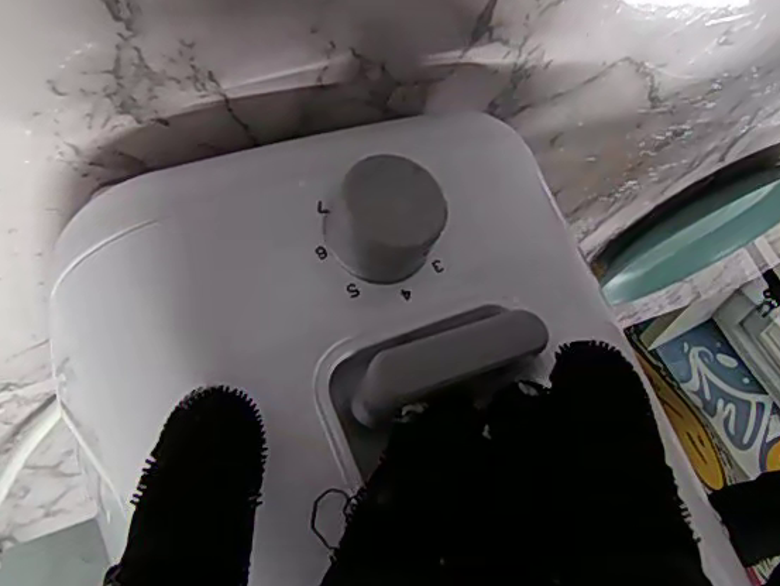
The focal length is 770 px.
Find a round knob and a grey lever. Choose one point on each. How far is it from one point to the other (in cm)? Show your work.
Round knob: at (388, 211), depth ≈ 16.5 cm
Grey lever: at (412, 370), depth ≈ 16.2 cm
Gap in the image plane ≈ 3.4 cm
Depth gap = 16.5 − 16.2 = 0.3 cm
Total distance = √(gap in the image plane² + depth gap²) = √(3.4² + 0.3²) = 3.4 cm
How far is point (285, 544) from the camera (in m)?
0.145
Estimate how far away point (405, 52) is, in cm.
20.5
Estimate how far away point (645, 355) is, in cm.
125.6
